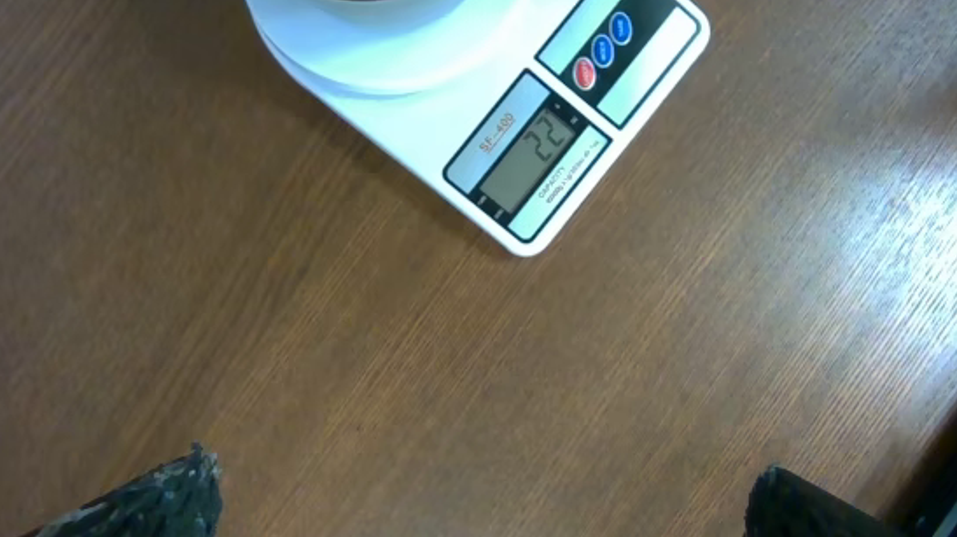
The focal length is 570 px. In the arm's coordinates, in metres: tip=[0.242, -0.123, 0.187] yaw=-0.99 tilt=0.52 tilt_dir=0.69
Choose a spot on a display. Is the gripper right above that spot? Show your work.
Display: at (548, 135)
Going straight down, the gripper lands at: (512, 383)
Gap right in the picture ≈ 0.018 m
Gap up in the picture ≈ 0.124 m
Picture right, in the arm's axes = (cos(yaw), sin(yaw)) = (cos(-0.99), sin(-0.99)) = (0.549, -0.836)
Picture up, in the arm's axes = (-sin(yaw), cos(yaw)) = (0.836, 0.549)
Move = gap right × picture right + gap up × picture up = 0.018 × (0.549, -0.836) + 0.124 × (0.836, 0.549) = (0.114, 0.053) m
Target = tip + move = (0.242, -0.123) + (0.114, 0.053) = (0.356, -0.070) m
Distance to move = √(0.114² + 0.053²) = 0.126 m
Lined up (within 0.02 m)? 0.126 ≥ 0.02, so no
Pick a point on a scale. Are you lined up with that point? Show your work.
Scale: at (501, 76)
Going straight down, the gripper lands at: (512, 383)
Gap right in the picture ≈ -0.006 m
Gap up in the picture ≈ 0.151 m
Picture right, in the arm's axes = (cos(yaw), sin(yaw)) = (cos(-0.99), sin(-0.99)) = (0.549, -0.836)
Picture up, in the arm's axes = (-sin(yaw), cos(yaw)) = (0.836, 0.549)
Move = gap right × picture right + gap up × picture up = -0.006 × (0.549, -0.836) + 0.151 × (0.836, 0.549) = (0.123, 0.088) m
Target = tip + move = (0.242, -0.123) + (0.123, 0.088) = (0.365, -0.035) m
Distance to move = √(0.123² + 0.088²) = 0.151 m
Lined up (within 0.02 m)? 0.151 ≥ 0.02, so no
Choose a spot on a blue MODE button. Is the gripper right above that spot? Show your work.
Blue MODE button: at (621, 21)
Going straight down, the gripper lands at: (512, 383)
Gap right in the picture ≈ 0.054 m
Gap up in the picture ≈ 0.180 m
Picture right, in the arm's axes = (cos(yaw), sin(yaw)) = (cos(-0.99), sin(-0.99)) = (0.549, -0.836)
Picture up, in the arm's axes = (-sin(yaw), cos(yaw)) = (0.836, 0.549)
Move = gap right × picture right + gap up × picture up = 0.054 × (0.549, -0.836) + 0.180 × (0.836, 0.549) = (0.180, 0.054) m
Target = tip + move = (0.242, -0.123) + (0.180, 0.054) = (0.422, -0.069) m
Distance to move = √(0.180² + 0.054²) = 0.188 m
Lined up (within 0.02 m)? 0.188 ≥ 0.02, so no
